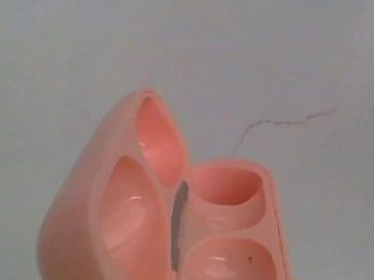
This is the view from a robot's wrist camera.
shallower of the spot at pixel (197, 37) and the spot at pixel (19, 154): The spot at pixel (19, 154).
the spot at pixel (111, 16) depth estimate: 12.6 inches.
the spot at pixel (85, 130) distance to camera: 10.6 inches.
range to the spot at pixel (55, 173): 9.8 inches.
the spot at pixel (309, 169) depth value: 11.6 inches.
the spot at pixel (365, 220) camera depth: 11.2 inches.
Euclidean distance the spot at pixel (55, 173) to the spot at pixel (365, 220): 7.0 inches.
